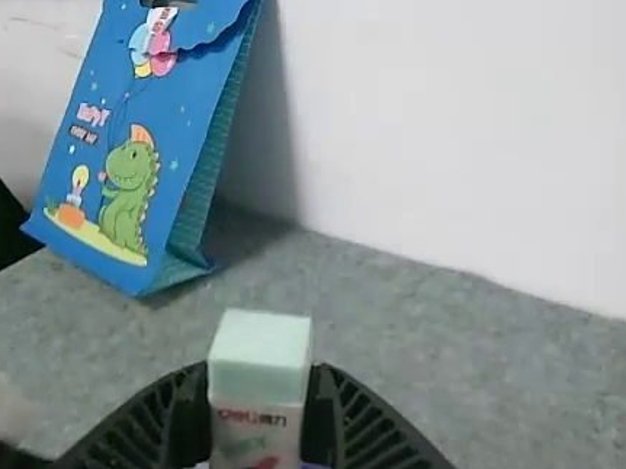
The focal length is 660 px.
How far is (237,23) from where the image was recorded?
0.47 metres

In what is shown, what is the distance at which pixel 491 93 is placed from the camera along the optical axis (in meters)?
0.41

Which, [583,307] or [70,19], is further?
[70,19]

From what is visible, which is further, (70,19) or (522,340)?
(70,19)

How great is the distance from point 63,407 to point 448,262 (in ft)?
0.94

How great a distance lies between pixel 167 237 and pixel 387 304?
0.563ft

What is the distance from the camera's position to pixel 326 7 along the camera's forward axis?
0.45m

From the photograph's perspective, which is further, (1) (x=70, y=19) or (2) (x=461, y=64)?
(1) (x=70, y=19)

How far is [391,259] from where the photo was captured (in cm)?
49.8

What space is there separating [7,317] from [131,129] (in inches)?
7.16

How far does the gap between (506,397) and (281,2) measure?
11.89 inches

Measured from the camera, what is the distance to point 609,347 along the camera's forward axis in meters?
0.39

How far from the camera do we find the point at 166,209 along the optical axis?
1.637 feet

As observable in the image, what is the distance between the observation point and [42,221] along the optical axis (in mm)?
575

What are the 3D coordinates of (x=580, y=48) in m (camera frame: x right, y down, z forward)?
(0.143, -0.100, 0.367)

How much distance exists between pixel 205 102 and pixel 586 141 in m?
0.25

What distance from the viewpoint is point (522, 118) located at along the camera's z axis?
1.338 feet

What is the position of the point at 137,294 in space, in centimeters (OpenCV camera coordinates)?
(-13.5, 4.6, 50.1)

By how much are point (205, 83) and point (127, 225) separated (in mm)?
127

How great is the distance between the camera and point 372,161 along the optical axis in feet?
1.63

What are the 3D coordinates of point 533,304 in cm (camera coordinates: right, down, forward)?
(14.2, 4.5, 43.4)
